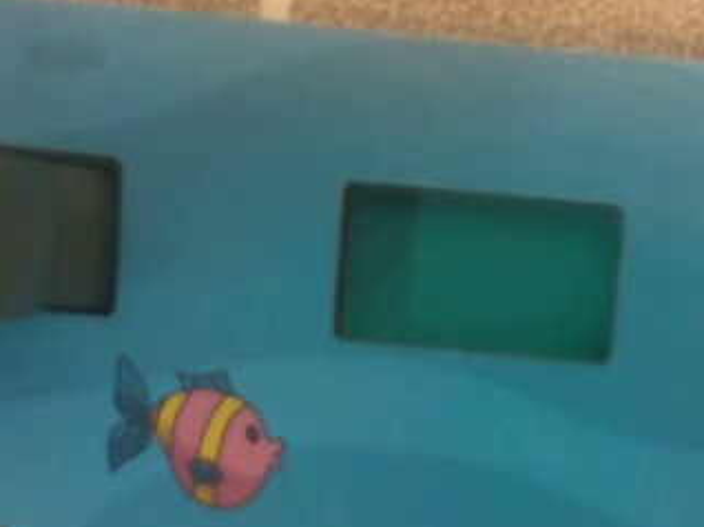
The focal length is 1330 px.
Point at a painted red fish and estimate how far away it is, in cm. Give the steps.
Location: (215, 441)
Endpoints: (116, 423), (282, 450)
Size in the image = sqrt((282 - 116)^2 + (450 - 423)^2) = 168 px
True size ≈ 1.6 cm
Distance = focal length * true size / size in the image = 1330 * 1.6 / 168 = 12.7 cm
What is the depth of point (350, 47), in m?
0.120
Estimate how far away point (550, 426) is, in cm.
12.3
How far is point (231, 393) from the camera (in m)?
0.124
